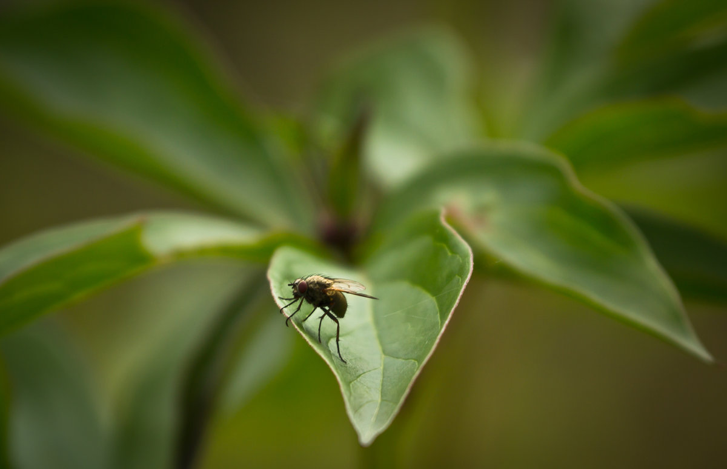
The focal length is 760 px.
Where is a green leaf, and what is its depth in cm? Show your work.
Pixel: (552, 235)
Edges: (436, 165), (709, 357)
Apparent size = √((709 - 436)² + (357 - 165)²) = 334 px
Physical size ≈ 3.4 cm
Distance from the camera = focal length × physical size / apparent size = 760 × 3.4 / 334 = 7.7 cm
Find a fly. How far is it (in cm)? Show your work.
Pixel: (324, 299)
Edges: (277, 297), (377, 299)
Apparent size = √((377 - 277)² + (299 - 297)²) = 100 px
Physical size ≈ 1.0 cm
Distance from the camera = focal length × physical size / apparent size = 760 × 1.0 / 100 = 7.6 cm
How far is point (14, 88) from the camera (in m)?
0.102
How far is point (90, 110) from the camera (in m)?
0.105
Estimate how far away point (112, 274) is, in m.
0.074
